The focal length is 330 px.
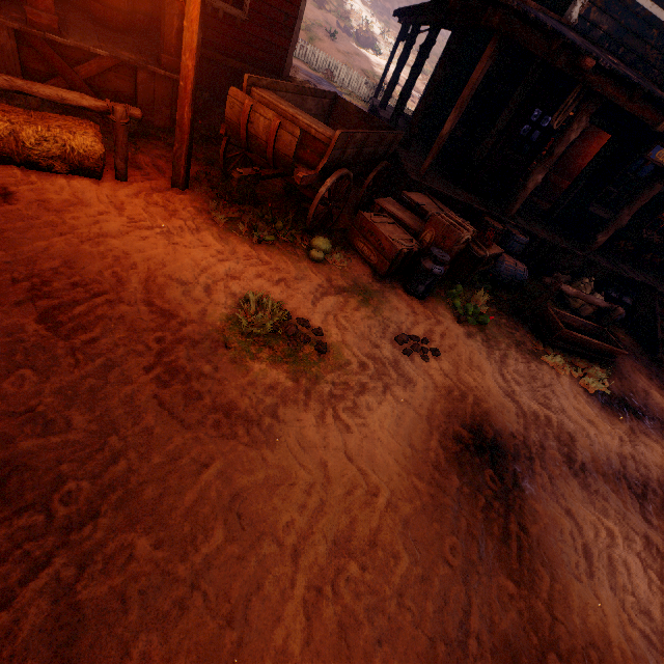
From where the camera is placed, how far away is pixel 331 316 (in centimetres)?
426

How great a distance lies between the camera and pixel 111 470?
2223 mm

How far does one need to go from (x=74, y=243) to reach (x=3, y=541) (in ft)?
9.27

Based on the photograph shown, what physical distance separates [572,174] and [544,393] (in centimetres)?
1043

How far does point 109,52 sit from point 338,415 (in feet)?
20.9

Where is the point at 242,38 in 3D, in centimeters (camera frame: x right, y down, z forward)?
(-214, -699, 791)

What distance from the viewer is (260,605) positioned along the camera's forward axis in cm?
203

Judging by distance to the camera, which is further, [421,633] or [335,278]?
[335,278]

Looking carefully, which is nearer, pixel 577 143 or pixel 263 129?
pixel 263 129

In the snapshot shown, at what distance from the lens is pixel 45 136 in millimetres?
3867

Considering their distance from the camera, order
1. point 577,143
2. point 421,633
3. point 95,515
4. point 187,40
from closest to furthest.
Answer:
1. point 95,515
2. point 421,633
3. point 187,40
4. point 577,143

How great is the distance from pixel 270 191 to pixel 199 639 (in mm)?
6127

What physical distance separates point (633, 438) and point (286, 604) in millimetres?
5656

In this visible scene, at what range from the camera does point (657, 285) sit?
8766 millimetres

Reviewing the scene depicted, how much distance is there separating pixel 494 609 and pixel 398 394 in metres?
1.93

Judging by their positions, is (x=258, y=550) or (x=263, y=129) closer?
(x=258, y=550)

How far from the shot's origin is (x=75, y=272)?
3.23m

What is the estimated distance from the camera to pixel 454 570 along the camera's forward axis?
2639mm

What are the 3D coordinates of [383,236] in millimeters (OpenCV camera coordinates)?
(814, -1521, 5262)

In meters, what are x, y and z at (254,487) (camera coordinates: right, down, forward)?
(-0.58, 1.17, 2.50)

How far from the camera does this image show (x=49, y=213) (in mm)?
3645

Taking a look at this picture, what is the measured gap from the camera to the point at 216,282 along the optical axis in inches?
154

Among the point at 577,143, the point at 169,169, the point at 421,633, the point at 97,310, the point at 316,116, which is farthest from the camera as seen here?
the point at 577,143
